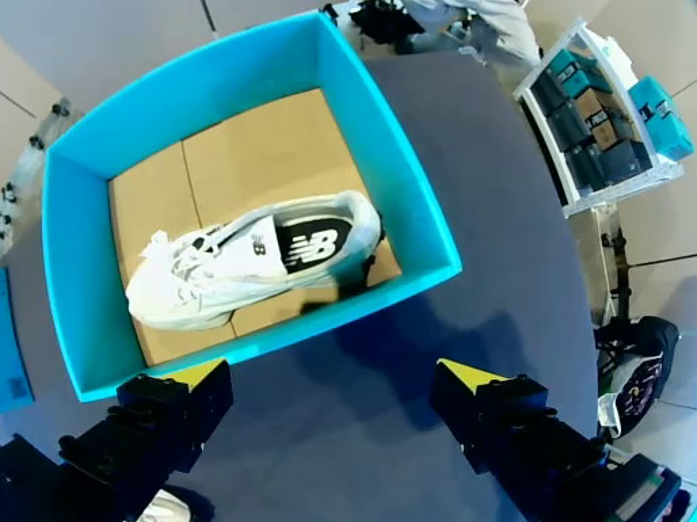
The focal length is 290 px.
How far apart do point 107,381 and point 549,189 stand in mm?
672

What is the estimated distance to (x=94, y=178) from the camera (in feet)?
0.897

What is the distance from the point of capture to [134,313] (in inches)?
9.79

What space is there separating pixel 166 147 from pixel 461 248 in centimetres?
43.1

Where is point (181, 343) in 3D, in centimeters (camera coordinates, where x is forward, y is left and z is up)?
(30.1, 20.7, -10.4)

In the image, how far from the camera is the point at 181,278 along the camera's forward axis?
9.09 inches

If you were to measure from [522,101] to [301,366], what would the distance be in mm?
1820

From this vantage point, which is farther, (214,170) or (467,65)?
(467,65)

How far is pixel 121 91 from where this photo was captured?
0.193 meters

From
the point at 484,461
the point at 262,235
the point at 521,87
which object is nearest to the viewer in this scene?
the point at 484,461

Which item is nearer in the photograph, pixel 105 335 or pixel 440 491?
pixel 105 335

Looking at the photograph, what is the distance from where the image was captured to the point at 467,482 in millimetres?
315

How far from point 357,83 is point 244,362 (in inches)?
12.94

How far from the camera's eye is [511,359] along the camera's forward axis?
341 mm

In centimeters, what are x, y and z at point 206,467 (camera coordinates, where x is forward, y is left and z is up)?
(28.8, 19.5, -29.3)

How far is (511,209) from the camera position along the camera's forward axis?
36.6cm

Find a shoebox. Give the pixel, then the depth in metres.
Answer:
(403, 186), 0.235 metres

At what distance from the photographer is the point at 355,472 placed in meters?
0.307
